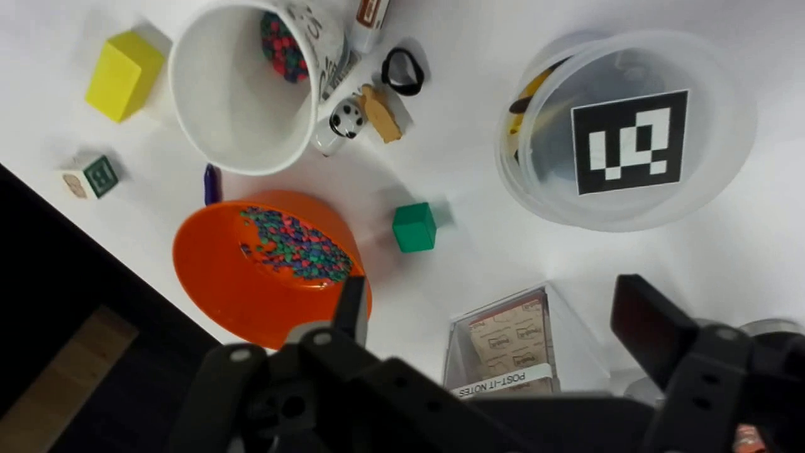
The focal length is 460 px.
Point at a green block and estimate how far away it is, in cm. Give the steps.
Position in the image: (415, 224)
Edge pixels: (410, 205), (418, 251)
Size in the image = sqrt((418 - 410)**2 + (251 - 205)**2) = 47 px
Actual size ~ 4.0 cm
Distance from the camera = focal length * actual size / size in the image = 460 * 4.0 / 47 = 39.1 cm
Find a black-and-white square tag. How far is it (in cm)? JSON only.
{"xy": [627, 129], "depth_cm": 26.2}
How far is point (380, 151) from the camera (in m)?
0.381
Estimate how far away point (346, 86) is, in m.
0.356
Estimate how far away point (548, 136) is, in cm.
27.4
